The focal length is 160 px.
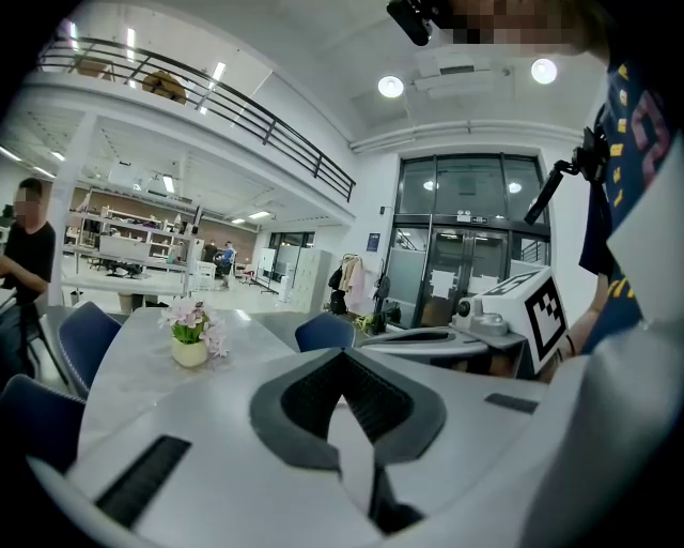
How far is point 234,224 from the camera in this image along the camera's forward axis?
547.8 centimetres

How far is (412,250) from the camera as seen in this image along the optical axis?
3.575 m

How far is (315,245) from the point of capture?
16.762 ft

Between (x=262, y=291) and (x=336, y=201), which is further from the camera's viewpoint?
(x=262, y=291)

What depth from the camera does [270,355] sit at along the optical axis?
561mm

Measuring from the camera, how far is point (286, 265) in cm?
532.1

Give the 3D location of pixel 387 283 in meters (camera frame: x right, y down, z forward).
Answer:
(0.930, 0.235, 3.166)

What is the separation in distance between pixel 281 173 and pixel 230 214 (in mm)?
3870

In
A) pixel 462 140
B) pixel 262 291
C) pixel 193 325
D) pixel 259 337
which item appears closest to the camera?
pixel 193 325

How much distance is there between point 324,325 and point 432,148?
4.633 m

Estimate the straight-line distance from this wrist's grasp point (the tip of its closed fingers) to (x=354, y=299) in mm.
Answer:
3525

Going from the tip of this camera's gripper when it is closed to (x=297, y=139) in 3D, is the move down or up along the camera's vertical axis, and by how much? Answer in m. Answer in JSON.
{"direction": "up", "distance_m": 2.807}

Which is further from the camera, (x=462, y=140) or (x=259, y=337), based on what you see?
(x=462, y=140)

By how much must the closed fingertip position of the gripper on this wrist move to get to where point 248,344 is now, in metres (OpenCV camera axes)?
(-0.397, 0.253, 0.485)

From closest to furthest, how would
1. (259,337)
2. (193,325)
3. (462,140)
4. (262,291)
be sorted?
(193,325)
(259,337)
(462,140)
(262,291)

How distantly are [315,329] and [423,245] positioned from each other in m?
3.329

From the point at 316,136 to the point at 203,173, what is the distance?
106.40 inches

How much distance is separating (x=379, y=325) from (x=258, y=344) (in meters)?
2.953

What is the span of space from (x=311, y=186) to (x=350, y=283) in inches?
84.28

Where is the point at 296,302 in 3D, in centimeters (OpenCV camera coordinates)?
(-129.2, 90.3, 457.9)

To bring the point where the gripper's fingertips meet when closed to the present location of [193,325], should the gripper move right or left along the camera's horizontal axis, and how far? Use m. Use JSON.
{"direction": "left", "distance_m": 0.434}

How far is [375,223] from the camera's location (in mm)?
3900

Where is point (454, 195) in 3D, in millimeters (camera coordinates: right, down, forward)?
(2613, -1749, 3077)

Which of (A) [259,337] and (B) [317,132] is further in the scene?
(B) [317,132]

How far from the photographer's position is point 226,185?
3098 mm

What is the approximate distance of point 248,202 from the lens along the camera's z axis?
4.046m

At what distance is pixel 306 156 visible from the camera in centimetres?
301.4
